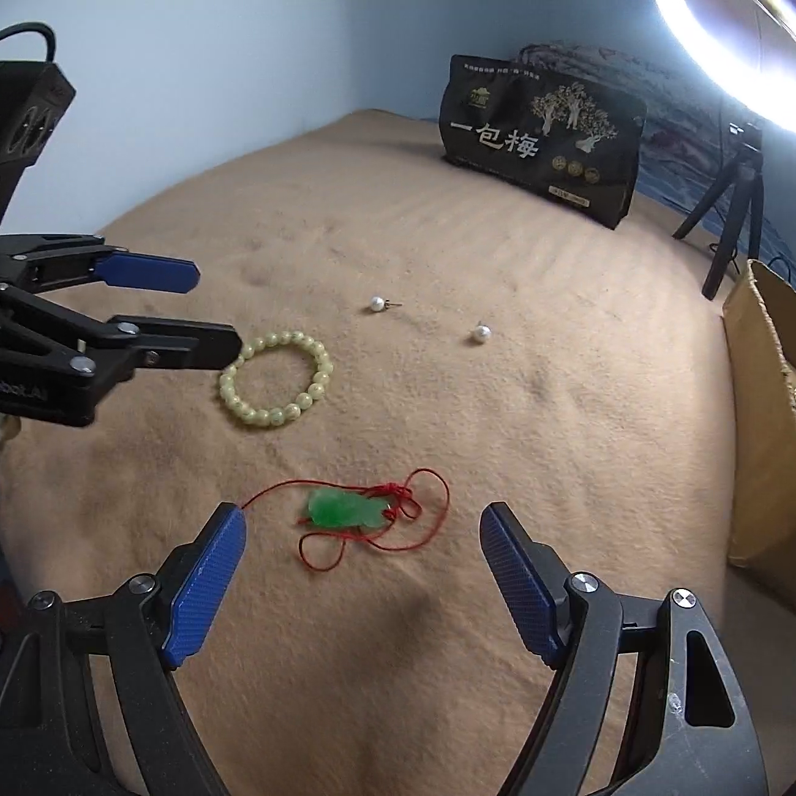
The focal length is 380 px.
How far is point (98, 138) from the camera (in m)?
0.28
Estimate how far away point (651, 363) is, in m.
0.18
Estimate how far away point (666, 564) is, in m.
0.11
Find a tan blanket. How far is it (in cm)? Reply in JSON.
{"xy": [382, 675], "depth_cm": 10.5}
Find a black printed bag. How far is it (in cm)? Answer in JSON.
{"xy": [552, 133], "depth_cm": 27.8}
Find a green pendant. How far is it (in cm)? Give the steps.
Pixel: (331, 507)
Edges: (308, 507), (387, 508)
Apparent size = sqrt((387 - 308)^2 + (508 - 507)^2) = 79 px
Real size ≈ 3.1 cm
Depth = focal length * real size / apparent size = 380 * 3.1 / 79 = 14.9 cm
